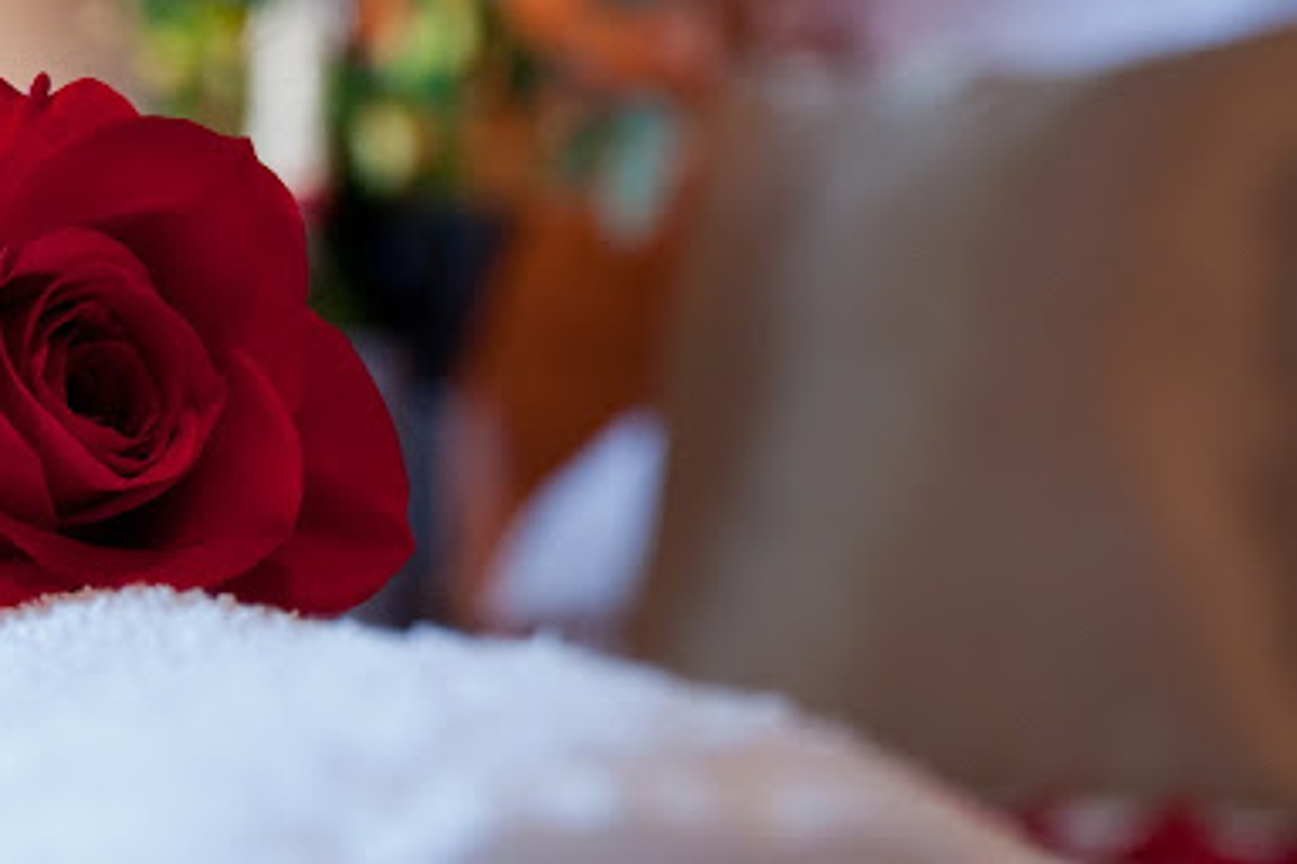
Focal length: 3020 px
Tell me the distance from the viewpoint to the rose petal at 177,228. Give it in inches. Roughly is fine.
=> 17 in from the camera.
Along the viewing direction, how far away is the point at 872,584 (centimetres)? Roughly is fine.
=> Around 123 cm.
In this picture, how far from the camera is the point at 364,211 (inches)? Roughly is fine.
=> Somewhere near 79 in.
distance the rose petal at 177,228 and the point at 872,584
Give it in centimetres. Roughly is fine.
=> 85 cm
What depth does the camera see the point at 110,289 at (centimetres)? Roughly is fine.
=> About 43 cm from the camera.
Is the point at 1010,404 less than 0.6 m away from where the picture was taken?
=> No
